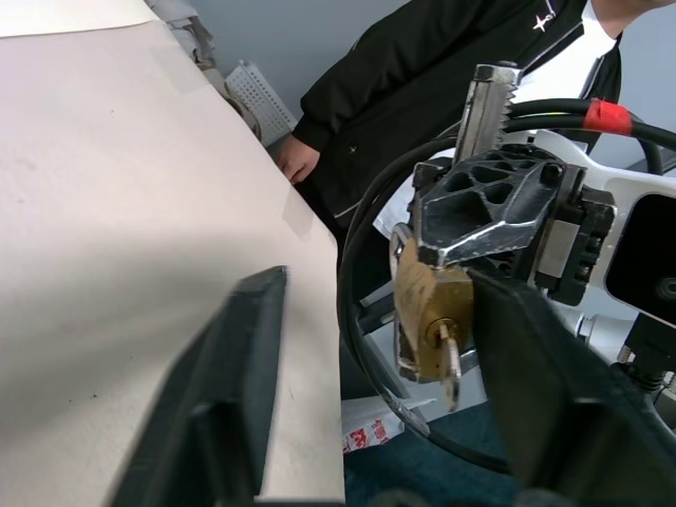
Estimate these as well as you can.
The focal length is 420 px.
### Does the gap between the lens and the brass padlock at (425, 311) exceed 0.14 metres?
No

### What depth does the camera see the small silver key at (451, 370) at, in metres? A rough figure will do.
Close to 0.08 metres.

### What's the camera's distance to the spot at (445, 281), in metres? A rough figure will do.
Roughly 0.09 metres.

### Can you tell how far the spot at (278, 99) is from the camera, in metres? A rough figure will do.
About 1.12 metres from the camera.

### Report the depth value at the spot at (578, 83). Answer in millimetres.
The spot at (578, 83) sits about 793 millimetres away.

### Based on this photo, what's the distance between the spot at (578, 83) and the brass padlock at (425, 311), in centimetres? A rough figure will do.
Around 90 centimetres, point to point.

